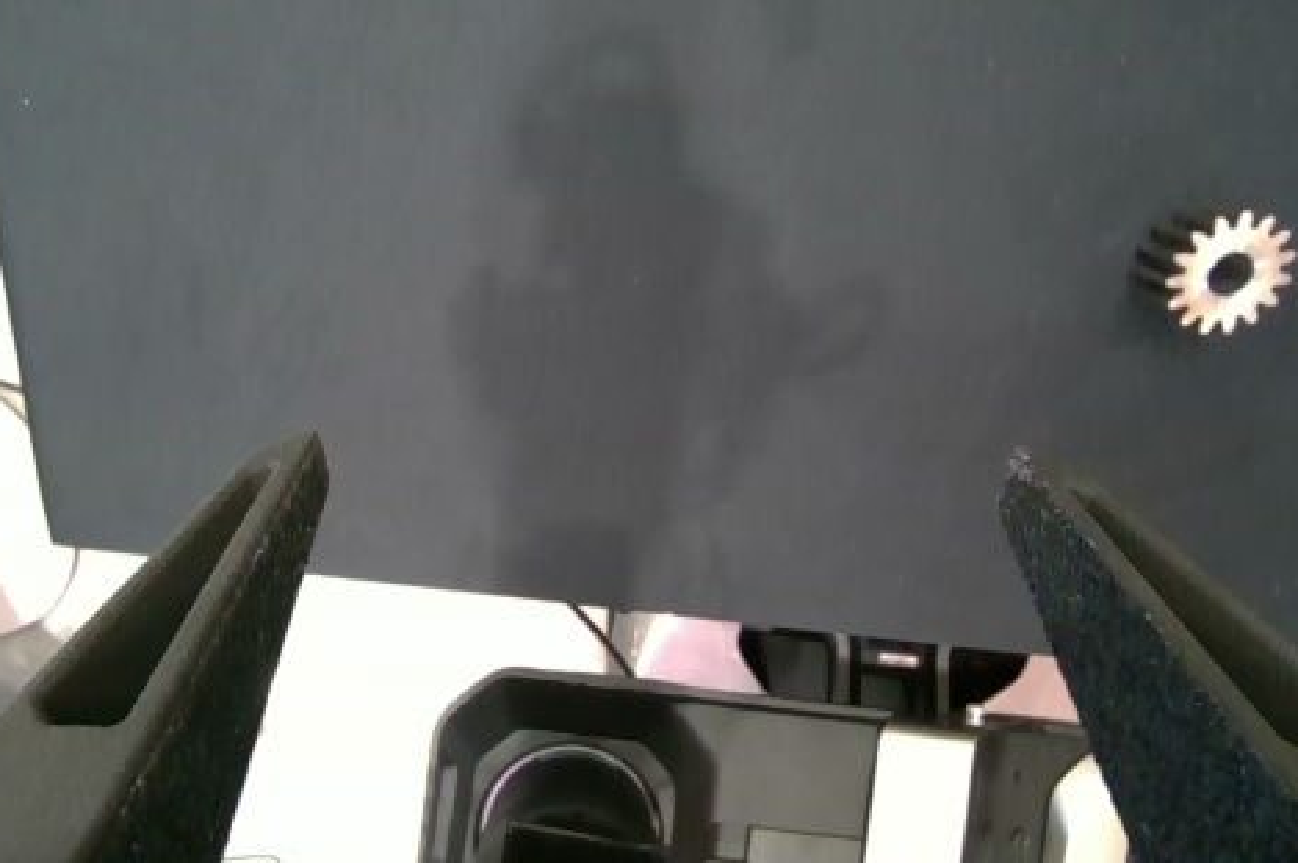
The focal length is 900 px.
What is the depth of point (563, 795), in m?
0.420
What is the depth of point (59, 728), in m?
0.075
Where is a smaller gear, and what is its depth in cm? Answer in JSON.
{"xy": [1213, 258], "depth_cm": 30.7}
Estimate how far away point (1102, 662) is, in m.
0.100
